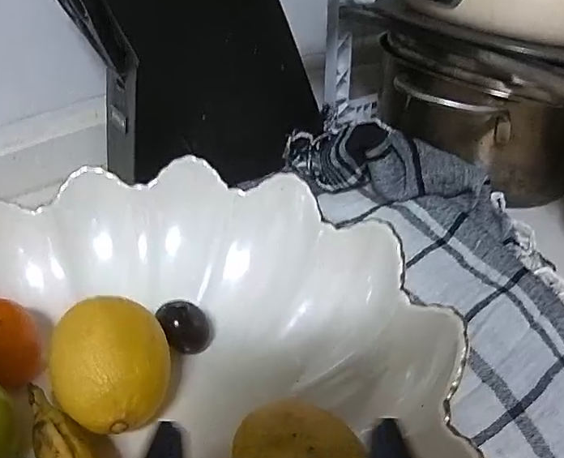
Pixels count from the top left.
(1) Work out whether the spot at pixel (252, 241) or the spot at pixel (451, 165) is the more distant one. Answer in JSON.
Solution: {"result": "spot at pixel (451, 165)"}
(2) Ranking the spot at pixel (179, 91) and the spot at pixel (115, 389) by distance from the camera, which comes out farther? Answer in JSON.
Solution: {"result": "spot at pixel (179, 91)"}
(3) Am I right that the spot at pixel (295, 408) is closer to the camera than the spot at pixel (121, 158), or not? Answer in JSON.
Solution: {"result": true}
